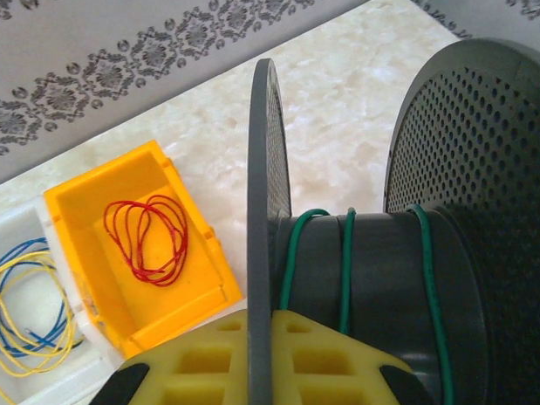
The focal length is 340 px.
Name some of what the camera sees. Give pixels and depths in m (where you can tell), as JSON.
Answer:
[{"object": "spool", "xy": [372, 253], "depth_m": 0.118}, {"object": "yellow bin", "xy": [75, 227], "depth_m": 0.333}, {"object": "green cable", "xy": [347, 253]}, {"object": "white bin", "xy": [14, 227], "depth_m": 0.324}]

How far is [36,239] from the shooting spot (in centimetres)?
34.6

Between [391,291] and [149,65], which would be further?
[149,65]

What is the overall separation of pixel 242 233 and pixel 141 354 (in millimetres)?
326

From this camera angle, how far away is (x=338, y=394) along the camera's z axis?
60mm

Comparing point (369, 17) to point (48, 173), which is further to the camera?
point (369, 17)

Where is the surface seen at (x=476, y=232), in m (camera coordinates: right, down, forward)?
(0.064, 0.009, 0.107)

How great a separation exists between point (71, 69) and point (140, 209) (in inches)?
6.70

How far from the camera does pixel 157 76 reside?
0.440 meters

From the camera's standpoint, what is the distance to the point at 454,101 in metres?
0.113

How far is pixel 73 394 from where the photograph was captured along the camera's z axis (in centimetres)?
29.6

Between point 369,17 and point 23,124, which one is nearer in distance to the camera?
point 23,124

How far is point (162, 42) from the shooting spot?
40.8 centimetres

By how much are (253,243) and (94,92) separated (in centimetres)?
42.5

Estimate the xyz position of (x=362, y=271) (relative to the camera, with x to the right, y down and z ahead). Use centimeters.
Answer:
(3.1, 2.3, 11.4)

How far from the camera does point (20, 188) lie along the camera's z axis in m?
0.415

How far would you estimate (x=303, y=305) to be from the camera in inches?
4.22

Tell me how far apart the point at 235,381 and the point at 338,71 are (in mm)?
500
